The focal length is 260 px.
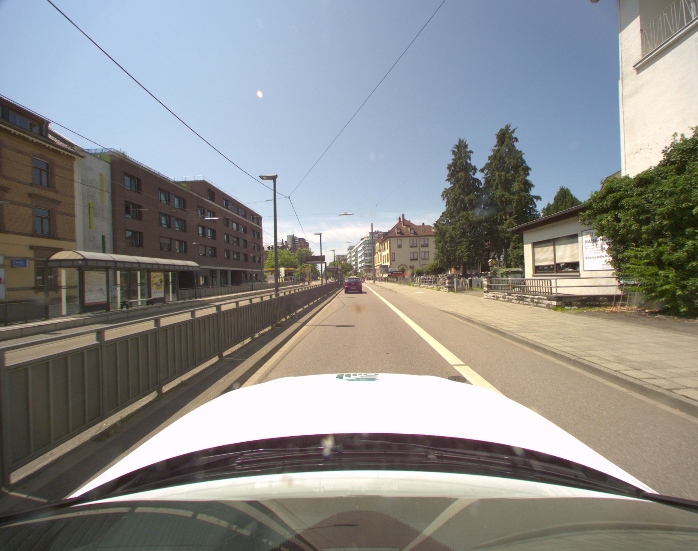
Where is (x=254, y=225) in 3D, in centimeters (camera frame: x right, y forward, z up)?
(-2176, 6082, 1136)

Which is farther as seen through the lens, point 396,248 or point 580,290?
point 396,248

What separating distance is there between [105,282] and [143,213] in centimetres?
1901

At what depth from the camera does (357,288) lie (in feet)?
74.9

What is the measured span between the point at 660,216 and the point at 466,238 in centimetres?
2023

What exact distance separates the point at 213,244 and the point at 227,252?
18.8 feet

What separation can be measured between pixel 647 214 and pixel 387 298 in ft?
39.5

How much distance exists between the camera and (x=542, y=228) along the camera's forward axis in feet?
38.5

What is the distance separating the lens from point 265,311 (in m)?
7.06

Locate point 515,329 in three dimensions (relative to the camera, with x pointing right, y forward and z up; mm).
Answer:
(4034, 6273, -1301)

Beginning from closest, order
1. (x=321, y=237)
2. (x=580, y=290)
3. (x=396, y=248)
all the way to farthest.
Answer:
(x=580, y=290) < (x=321, y=237) < (x=396, y=248)

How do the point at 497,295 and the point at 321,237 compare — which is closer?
the point at 497,295

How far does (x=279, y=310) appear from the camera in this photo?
8.25 meters

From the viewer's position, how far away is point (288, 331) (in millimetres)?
6669

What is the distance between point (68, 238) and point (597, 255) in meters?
34.2

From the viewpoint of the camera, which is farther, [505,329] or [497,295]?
[497,295]

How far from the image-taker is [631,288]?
6.99m

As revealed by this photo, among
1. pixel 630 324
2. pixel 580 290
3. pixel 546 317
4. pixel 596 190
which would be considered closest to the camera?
pixel 630 324

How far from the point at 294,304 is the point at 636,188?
11.1 m

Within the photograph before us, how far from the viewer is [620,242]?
315 inches

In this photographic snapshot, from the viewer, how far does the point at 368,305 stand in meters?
13.2

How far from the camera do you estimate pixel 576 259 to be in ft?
33.2

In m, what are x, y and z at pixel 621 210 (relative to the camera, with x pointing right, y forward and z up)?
(8.12, 7.64, 1.91)
